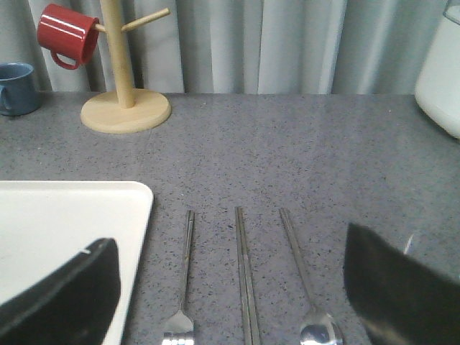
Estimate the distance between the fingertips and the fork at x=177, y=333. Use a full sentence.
The distance from the fingertips to the fork at x=177, y=333 is 21.8 cm.

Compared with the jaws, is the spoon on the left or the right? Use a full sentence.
To grasp the spoon, the jaws have to slide right.

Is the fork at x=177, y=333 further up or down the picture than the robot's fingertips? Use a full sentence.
The fork at x=177, y=333 is further down in the picture.

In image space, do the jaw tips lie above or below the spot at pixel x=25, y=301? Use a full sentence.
In the picture, the jaw tips are above the spot at pixel x=25, y=301.

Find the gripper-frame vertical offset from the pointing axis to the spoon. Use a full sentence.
The gripper's vertical error to the spoon, expressed in its own frame, is 17.0 cm down.

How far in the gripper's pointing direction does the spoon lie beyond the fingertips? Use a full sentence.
The approach-axis offset between the TCP and the spoon is 14.1 cm.

